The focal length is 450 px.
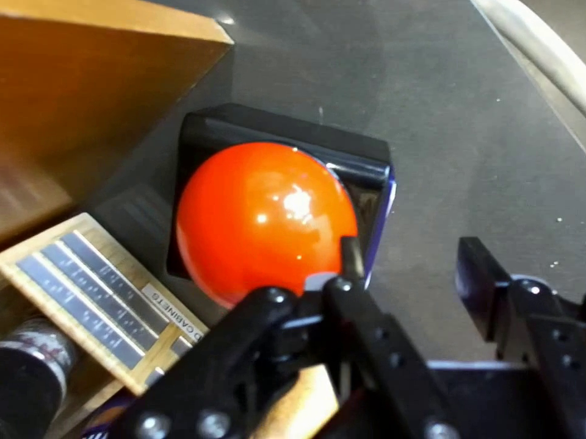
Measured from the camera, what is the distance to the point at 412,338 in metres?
0.331

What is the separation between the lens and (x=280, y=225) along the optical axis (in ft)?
0.624

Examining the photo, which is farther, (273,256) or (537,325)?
(273,256)

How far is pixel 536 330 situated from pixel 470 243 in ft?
0.208

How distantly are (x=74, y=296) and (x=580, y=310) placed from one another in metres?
0.274

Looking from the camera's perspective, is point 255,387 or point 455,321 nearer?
point 255,387

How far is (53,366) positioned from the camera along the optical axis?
257 millimetres

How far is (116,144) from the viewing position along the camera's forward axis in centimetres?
28.2

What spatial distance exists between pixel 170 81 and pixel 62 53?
0.107m

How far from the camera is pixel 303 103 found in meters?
0.289

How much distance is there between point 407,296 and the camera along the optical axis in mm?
320

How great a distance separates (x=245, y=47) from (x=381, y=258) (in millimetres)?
167

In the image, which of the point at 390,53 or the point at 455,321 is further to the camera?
the point at 455,321

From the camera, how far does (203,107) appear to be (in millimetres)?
304

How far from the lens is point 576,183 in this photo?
0.880ft

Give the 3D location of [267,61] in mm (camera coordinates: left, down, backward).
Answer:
(16, -100, -285)

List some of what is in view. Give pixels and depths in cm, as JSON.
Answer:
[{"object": "wooden panel", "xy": [63, 92], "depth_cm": 17.3}, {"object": "orange button", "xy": [263, 220], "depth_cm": 19.0}]

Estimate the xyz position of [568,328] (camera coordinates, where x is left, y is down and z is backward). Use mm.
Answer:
(-61, 24, -95)
